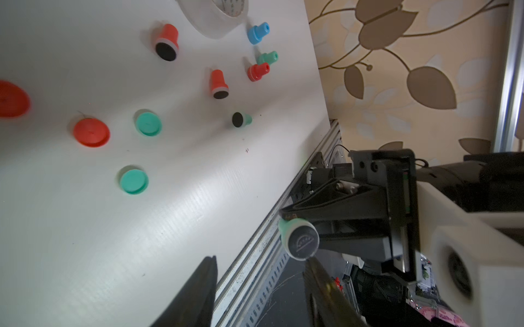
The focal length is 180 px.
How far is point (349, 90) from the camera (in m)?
0.638
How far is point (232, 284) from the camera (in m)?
0.310
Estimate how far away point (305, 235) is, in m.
0.138
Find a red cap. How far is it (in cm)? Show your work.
Pixel: (91, 133)
Edge pixels: (85, 145), (98, 120)
Span in the image = √((98 − 85)² + (145 − 120)²) = 28 px
Physical span ≈ 2.6 cm
Distance from the camera = focal length × physical span / span in the image = 180 × 2.6 / 28 = 16.7 cm
